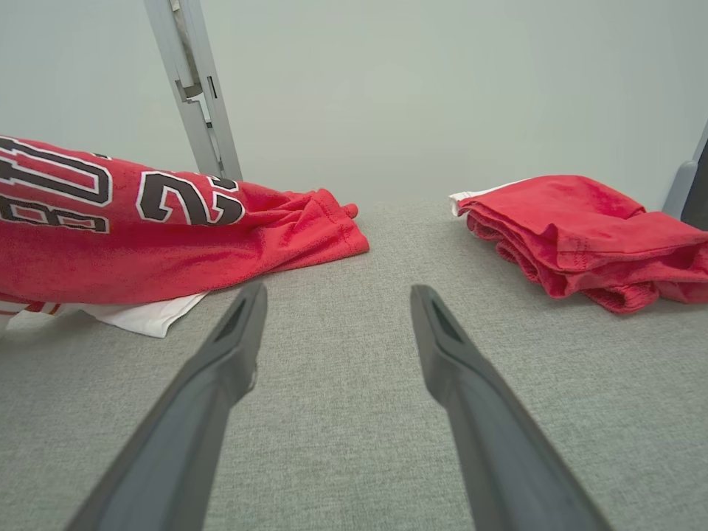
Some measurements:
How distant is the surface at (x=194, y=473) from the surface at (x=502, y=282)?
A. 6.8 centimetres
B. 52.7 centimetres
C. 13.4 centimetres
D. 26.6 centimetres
D
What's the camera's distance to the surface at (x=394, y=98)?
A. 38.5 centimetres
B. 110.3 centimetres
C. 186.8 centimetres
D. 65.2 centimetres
D
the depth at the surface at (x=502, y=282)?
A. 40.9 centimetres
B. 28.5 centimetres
B
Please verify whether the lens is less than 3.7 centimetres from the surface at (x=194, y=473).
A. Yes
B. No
B
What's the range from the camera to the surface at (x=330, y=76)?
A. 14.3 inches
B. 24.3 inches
B
